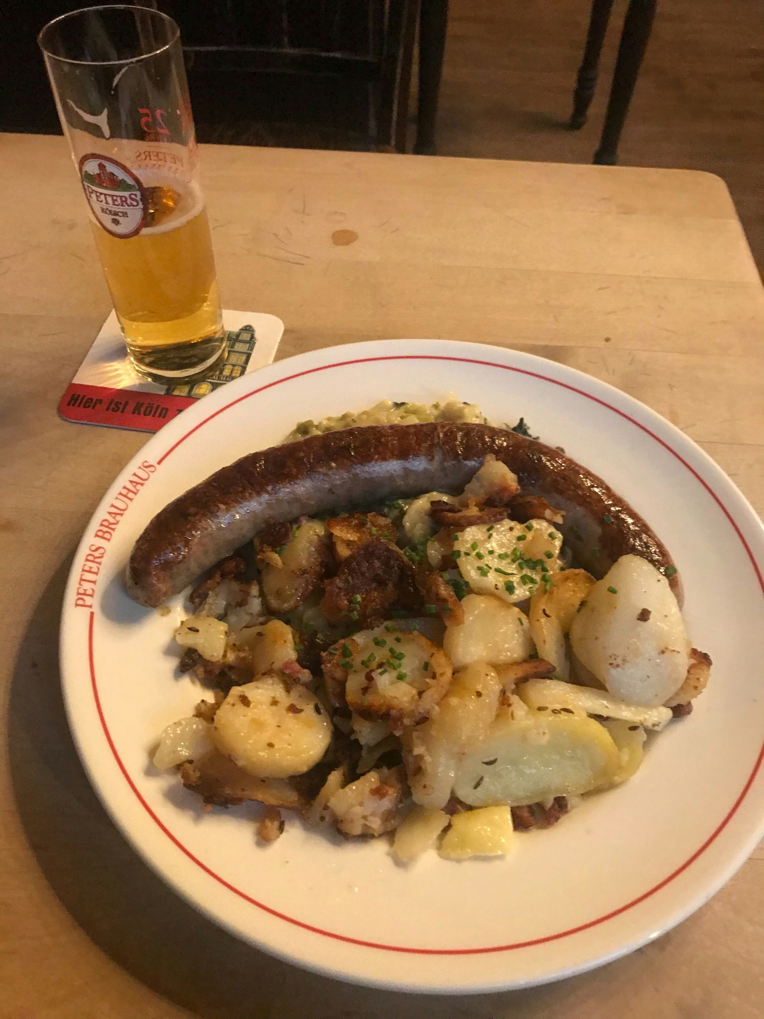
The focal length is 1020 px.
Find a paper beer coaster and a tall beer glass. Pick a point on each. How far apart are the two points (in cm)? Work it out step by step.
Paper beer coaster: pixel (154, 400), depth ~ 48.1 cm
Tall beer glass: pixel (140, 180), depth ~ 41.3 cm
Offset across the image ~ 8.2 cm
Depth offset = 48.1 - 41.3 = 6.8 cm
Straight-line distance = sqrt(offset across the image**2 + depth offset**2) = sqrt(8.2**2 + 6.8**2) = 10.7 cm
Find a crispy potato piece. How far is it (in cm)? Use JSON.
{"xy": [537, 758], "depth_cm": 33.4}
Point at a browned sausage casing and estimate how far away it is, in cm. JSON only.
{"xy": [368, 484], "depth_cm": 39.9}
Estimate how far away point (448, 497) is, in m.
0.405
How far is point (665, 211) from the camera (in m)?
0.592
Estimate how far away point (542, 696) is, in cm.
34.2
